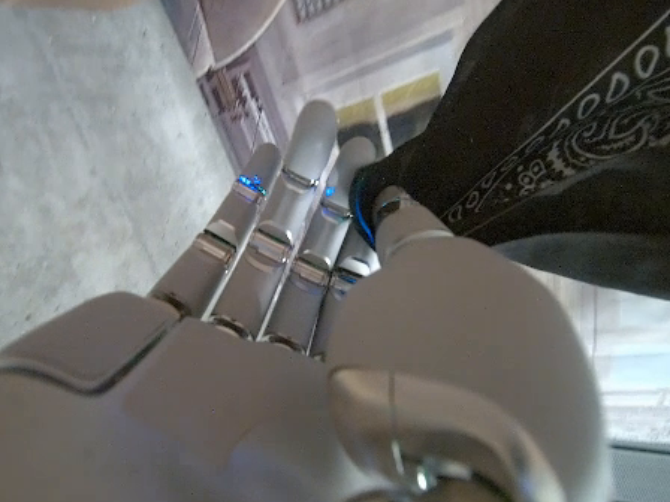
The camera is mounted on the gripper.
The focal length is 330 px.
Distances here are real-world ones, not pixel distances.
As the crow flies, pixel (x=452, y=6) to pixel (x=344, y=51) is 0.142 metres.
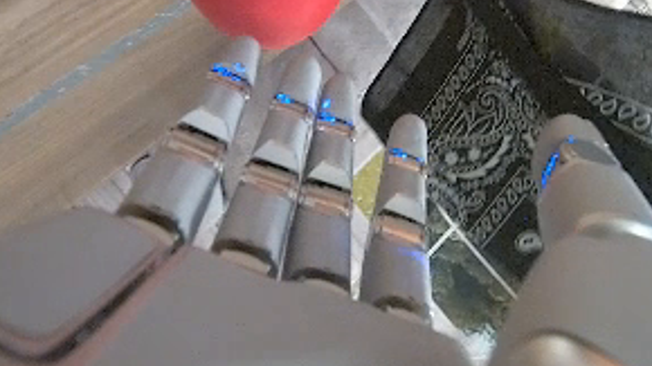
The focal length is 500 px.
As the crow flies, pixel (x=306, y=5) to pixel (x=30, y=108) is 0.179 metres.
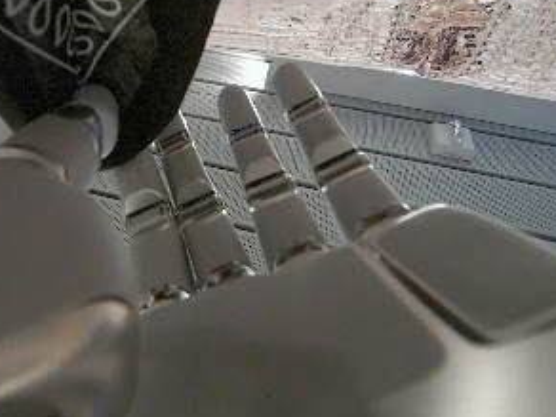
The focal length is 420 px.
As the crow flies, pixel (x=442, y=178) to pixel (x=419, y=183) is 0.084 metres.
